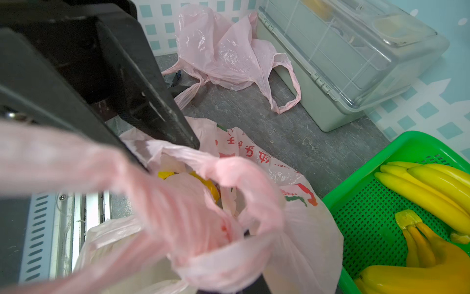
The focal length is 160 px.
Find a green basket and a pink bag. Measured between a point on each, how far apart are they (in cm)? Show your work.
Green basket: pixel (363, 205), depth ≈ 37.0 cm
Pink bag: pixel (222, 55), depth ≈ 49.1 cm
Offset across the image ≈ 49.3 cm
Depth offset = 49.1 - 37.0 = 12.1 cm
Straight-line distance = sqrt(offset across the image^2 + depth offset^2) = sqrt(49.3^2 + 12.1^2) = 50.8 cm
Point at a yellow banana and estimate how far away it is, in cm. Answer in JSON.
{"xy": [395, 169], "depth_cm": 38.1}
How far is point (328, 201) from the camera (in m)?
0.276
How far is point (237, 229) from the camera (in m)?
0.080
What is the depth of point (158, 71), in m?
0.092
